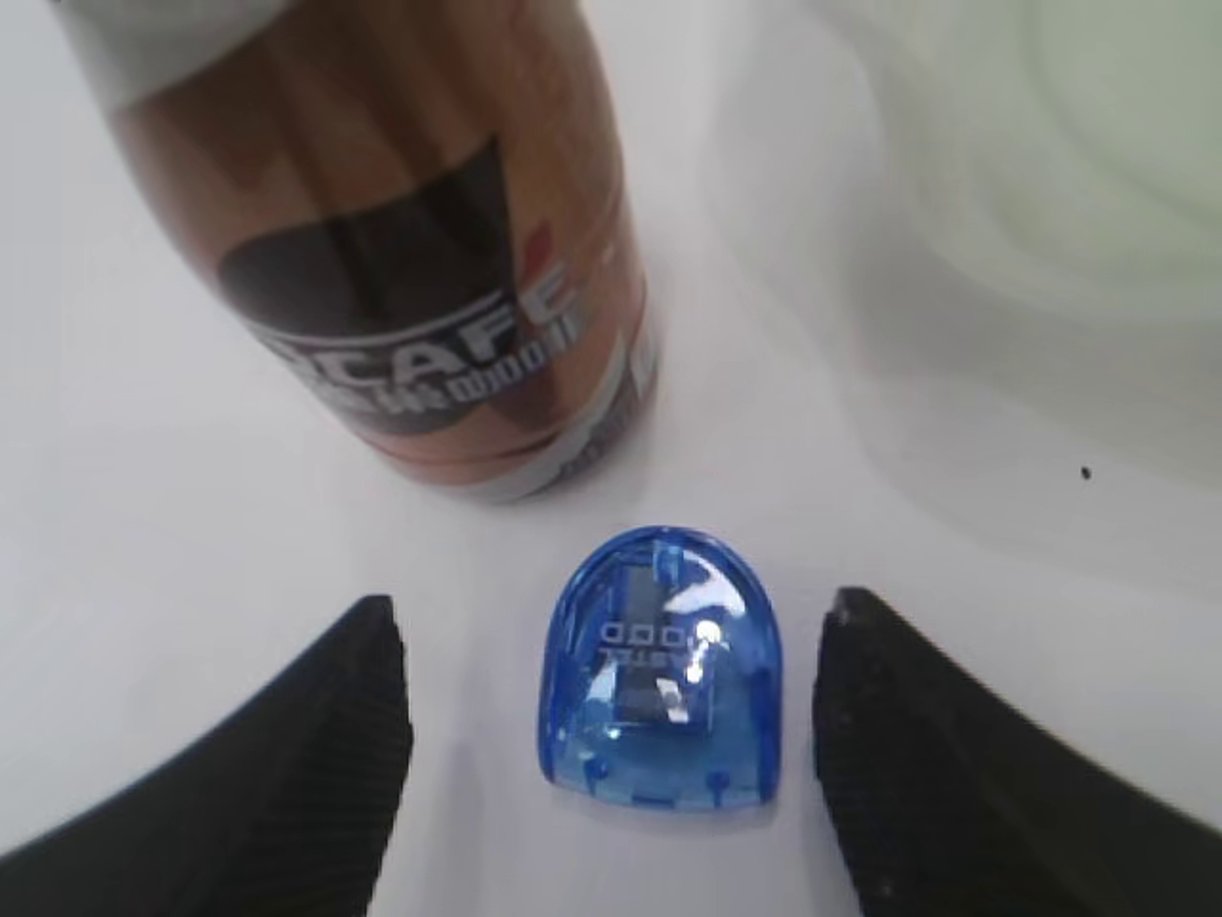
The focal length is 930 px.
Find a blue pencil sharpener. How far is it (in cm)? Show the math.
Pixel: (661, 669)
Opposite edges: (655, 808), (672, 528)
Apparent size = √((672 - 655)² + (808 - 528)²) = 281 px
Physical size ≈ 4.1 cm
Distance = focal length · physical size / apparent size = 930 · 4.1 / 281 = 13.6 cm
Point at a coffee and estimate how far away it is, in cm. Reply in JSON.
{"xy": [421, 249], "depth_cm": 9.9}
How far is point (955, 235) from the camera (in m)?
0.181
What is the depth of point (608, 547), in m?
0.148
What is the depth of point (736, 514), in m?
0.166
